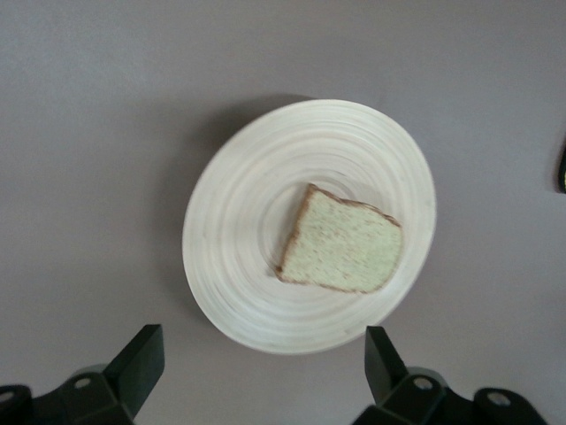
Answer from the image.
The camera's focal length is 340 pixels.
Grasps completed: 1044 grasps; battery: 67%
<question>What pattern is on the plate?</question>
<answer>The plate has a pattern of concentric rings.</answer>
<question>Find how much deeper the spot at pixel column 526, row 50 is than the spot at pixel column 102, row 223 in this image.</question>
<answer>4.2 inches</answer>
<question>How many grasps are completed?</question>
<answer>1044 grasps</answer>
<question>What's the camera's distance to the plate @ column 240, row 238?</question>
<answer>15.1 inches</answer>
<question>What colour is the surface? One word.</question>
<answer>Grey</answer>
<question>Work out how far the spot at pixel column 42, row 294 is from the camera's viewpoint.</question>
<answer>13.7 inches</answer>
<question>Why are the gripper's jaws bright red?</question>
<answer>The gripper's jaws aren't red; they are black.</answer>
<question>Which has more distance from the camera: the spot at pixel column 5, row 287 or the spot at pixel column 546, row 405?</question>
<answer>the spot at pixel column 546, row 405</answer>
